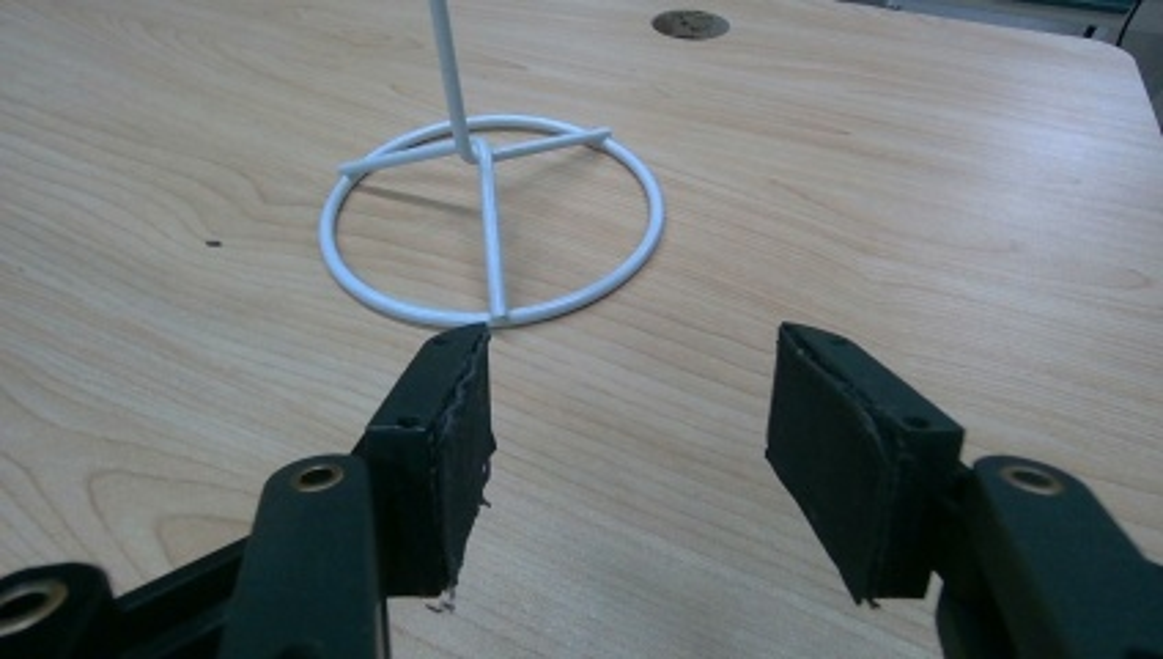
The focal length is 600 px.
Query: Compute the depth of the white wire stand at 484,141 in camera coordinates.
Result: 217 mm.
